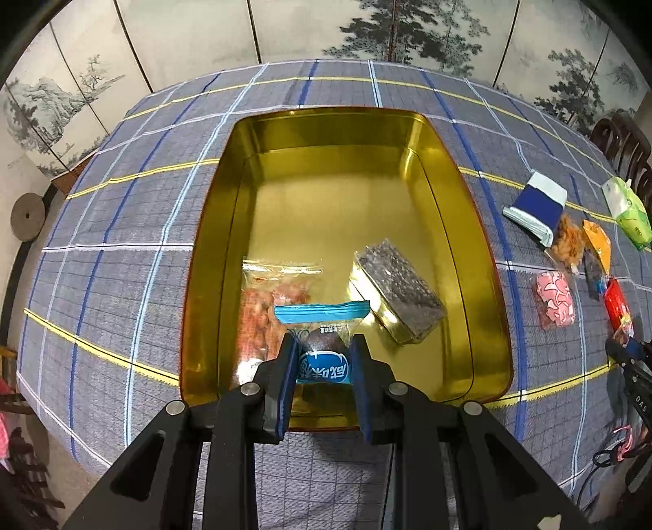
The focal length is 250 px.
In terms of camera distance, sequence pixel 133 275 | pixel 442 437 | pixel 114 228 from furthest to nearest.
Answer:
pixel 114 228, pixel 133 275, pixel 442 437

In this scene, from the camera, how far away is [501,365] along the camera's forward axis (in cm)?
10.8

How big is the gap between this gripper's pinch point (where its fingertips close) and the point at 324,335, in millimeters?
22

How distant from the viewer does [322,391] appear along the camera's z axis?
127 mm

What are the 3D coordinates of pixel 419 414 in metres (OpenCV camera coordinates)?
(0.029, 0.042, 0.065)

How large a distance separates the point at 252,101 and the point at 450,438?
41.1cm

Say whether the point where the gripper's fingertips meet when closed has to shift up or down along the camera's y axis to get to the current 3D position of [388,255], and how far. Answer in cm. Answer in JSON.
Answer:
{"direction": "up", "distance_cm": 4.7}

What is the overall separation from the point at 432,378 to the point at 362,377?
88 millimetres

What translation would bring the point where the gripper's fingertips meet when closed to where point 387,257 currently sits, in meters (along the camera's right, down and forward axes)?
(0.036, -0.046, 0.009)

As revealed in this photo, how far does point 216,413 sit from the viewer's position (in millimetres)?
64

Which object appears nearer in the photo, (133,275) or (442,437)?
(442,437)

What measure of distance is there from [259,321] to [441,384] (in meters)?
0.12

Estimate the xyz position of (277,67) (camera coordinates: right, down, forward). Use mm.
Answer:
(-91, -405, 352)

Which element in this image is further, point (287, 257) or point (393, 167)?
point (393, 167)

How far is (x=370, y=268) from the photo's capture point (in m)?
0.14

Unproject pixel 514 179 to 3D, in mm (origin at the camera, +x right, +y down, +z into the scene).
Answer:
(223, -114, 216)

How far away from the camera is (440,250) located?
0.18m

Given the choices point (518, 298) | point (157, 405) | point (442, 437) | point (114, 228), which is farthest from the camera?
point (114, 228)

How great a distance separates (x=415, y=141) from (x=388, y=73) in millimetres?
253

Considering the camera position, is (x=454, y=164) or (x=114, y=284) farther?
(x=114, y=284)

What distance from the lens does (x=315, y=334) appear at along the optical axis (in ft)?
0.36

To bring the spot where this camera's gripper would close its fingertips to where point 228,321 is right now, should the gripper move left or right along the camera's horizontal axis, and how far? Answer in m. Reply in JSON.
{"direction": "left", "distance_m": 0.065}

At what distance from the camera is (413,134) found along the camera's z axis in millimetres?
204

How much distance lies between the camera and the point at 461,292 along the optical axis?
16.4cm

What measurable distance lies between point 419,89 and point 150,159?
0.42m

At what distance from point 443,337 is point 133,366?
9.49 inches

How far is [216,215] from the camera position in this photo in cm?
16.0
